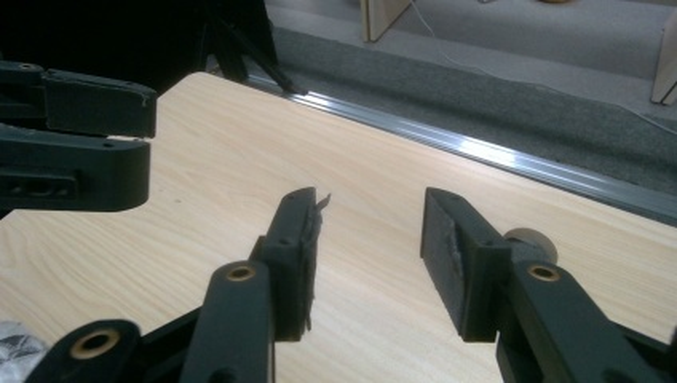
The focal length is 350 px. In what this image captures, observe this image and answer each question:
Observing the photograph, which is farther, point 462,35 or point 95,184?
point 462,35

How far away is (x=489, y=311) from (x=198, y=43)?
5.061 feet

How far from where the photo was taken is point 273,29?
1887 mm

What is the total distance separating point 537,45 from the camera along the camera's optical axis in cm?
154.1

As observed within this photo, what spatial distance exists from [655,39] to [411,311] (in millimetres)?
1881

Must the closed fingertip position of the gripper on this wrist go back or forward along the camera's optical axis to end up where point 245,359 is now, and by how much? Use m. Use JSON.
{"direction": "back", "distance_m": 0.064}

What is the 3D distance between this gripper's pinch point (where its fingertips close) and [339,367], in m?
0.215

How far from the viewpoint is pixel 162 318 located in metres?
0.326

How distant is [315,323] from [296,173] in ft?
0.584

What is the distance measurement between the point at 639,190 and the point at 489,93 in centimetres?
61.0

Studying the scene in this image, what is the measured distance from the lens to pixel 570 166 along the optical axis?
3.636ft

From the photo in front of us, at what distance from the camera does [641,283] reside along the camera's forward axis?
0.290 metres

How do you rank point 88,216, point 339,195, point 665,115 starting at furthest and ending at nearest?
point 665,115 → point 88,216 → point 339,195

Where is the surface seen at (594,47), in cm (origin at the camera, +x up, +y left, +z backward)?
(62.9, -111.1, -148.1)

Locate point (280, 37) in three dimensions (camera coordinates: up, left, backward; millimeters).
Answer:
(826, 302, -1835)

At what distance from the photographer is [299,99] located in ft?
4.884

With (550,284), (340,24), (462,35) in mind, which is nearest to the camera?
(550,284)

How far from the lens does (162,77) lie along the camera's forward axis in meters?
1.285

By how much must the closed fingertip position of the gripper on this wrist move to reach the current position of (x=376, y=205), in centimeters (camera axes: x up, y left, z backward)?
(-0.5, -3.3, -25.8)

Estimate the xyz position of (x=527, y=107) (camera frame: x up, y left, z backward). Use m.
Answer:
(0.326, -0.730, -1.318)

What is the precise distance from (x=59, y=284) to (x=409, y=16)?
1.883 meters

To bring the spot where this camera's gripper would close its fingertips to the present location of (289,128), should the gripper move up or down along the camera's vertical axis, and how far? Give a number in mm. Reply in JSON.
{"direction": "up", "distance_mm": 93}

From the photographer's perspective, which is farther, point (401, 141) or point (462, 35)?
point (462, 35)

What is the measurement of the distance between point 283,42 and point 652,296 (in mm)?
1834

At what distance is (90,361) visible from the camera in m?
0.050

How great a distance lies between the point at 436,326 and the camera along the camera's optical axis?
11.42 inches

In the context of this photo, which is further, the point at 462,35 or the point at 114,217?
the point at 462,35
